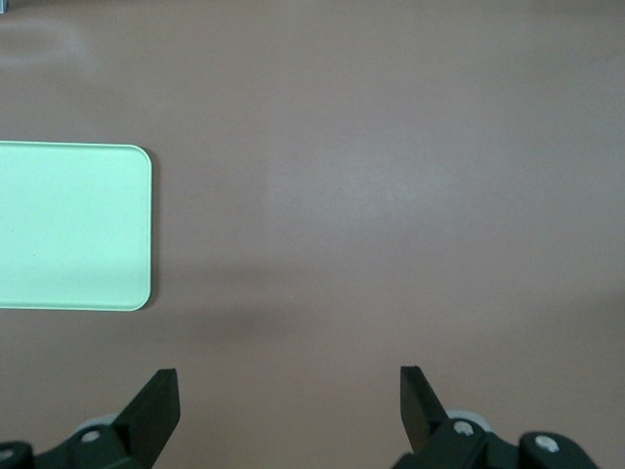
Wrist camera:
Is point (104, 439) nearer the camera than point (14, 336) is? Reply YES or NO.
YES
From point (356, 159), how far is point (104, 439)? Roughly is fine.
55 centimeters
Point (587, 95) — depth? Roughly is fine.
61 centimeters
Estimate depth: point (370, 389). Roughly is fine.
63 centimeters
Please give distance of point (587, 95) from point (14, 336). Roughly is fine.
102 centimeters
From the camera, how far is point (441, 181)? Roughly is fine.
61 centimeters
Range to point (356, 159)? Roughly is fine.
61 centimeters
